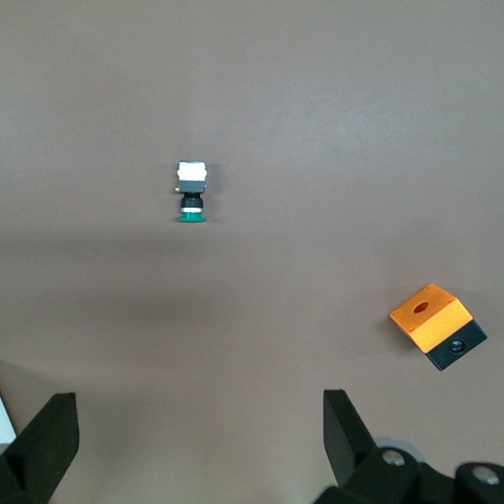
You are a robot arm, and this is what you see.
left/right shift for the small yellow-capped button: Right 26.6 centimeters.
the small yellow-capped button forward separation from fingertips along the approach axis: 33.9 centimeters.
